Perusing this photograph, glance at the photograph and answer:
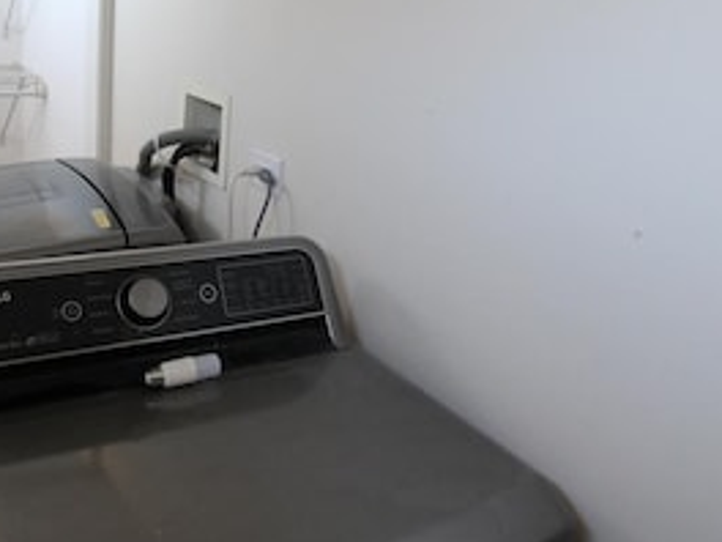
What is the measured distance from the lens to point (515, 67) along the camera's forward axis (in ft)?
3.53

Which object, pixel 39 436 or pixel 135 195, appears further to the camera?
pixel 135 195

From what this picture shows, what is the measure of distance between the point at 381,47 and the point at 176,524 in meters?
0.78

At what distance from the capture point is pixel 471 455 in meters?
1.09

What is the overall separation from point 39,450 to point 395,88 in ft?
2.41

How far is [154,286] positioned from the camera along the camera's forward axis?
1202 millimetres

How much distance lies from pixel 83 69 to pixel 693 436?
2043 mm

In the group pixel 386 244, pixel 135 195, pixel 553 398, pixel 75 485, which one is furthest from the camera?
pixel 135 195

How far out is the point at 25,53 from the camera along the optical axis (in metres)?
2.95

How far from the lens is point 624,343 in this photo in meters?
1.00

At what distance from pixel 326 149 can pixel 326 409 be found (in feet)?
1.64

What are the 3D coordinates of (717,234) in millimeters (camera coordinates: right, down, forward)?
(368, -41, 888)

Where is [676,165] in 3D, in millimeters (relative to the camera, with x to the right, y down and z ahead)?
(338, -116, 913)

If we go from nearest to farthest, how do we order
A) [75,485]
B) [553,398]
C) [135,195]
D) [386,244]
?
[75,485] < [553,398] < [386,244] < [135,195]

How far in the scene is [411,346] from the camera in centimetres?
132

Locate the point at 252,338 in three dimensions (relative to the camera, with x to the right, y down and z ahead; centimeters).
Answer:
(-17, 10, 128)

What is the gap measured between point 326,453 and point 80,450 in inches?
12.1

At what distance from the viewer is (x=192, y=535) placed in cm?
87

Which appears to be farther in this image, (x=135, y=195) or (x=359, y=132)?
(x=135, y=195)

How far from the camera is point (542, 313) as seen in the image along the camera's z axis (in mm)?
1091

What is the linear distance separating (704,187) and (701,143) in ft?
0.15

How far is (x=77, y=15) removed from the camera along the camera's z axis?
2.42 metres
